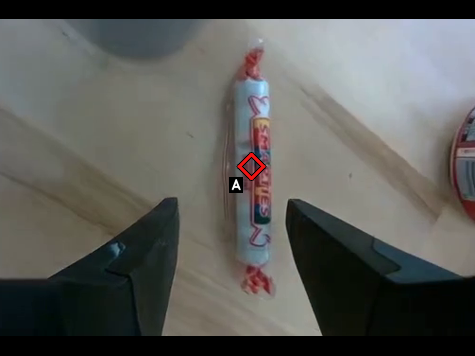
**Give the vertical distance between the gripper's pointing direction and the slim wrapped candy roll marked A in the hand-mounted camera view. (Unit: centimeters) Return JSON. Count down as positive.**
{"down_cm": -1.7}

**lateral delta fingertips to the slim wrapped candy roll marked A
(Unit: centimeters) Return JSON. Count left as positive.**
{"left_cm": -0.3}

